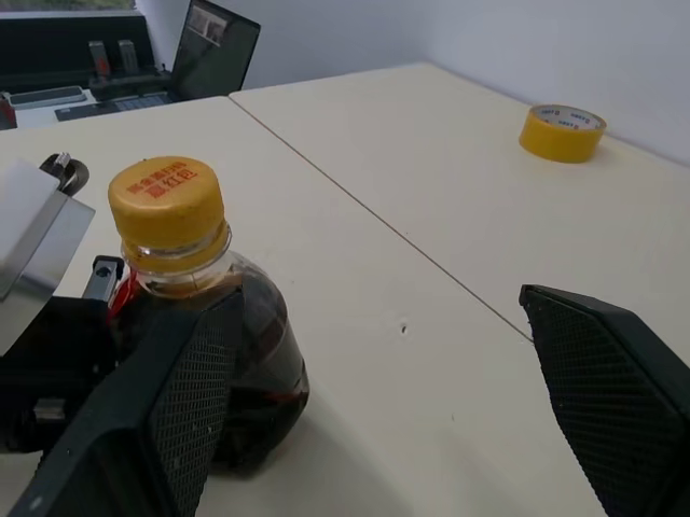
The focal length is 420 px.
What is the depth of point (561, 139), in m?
0.477
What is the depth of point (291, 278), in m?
0.310
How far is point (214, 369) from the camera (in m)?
0.082
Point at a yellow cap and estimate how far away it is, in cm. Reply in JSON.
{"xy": [166, 199], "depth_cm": 11.1}
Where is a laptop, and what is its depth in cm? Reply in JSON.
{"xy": [219, 38], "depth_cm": 85.9}
